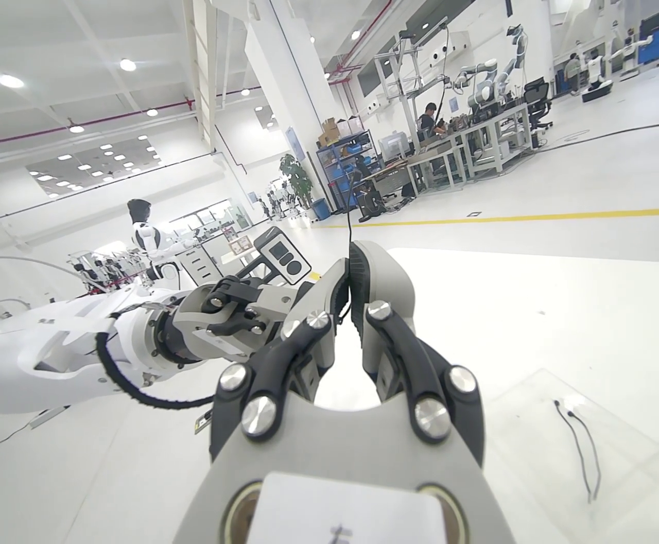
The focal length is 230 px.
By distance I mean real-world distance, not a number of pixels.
What's the spatial distance between the spot at (351, 158) and the spot at (457, 278)?
=> About 477.2 cm apart.
Could you estimate how far the spot at (405, 336) is from the camera?
=> It's about 7.6 cm away.
Could you estimate how far the spot at (371, 31) is from the camera?
=> Approximately 534.2 cm.
Report the depth value at the spot at (391, 141).
=> 426.9 cm or so.
camera to the spot at (351, 158) distance pls
=> Roughly 482.5 cm from the viewpoint.
Estimate the camera's range to the spot at (603, 482).
=> 19.6 cm or so.
